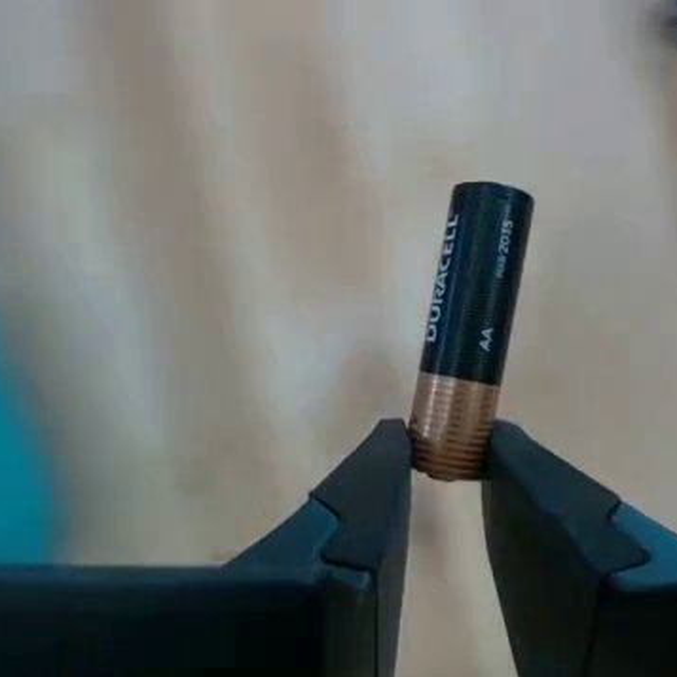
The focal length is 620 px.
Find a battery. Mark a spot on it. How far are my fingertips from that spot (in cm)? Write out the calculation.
Where the fingertips would meet: pixel (449, 454), depth ≈ 11.0 cm
Battery: pixel (482, 256), depth ≈ 9.7 cm
Ahead = object depth - fingertip depth = 9.7 - 11.0 = -1.3 cm
Right of the fingertips ≈ 0.4 cm
Down from the fingertips ≈ -3.3 cm
Total distance = sqrt(ahead^2 + right^2 + down^2) = sqrt((-1.3)^2 + 0.4^2 + (-3.3)^2) = 3.6 cm
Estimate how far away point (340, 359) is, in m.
0.194
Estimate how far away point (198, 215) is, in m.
0.199
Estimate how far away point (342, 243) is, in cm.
19.2
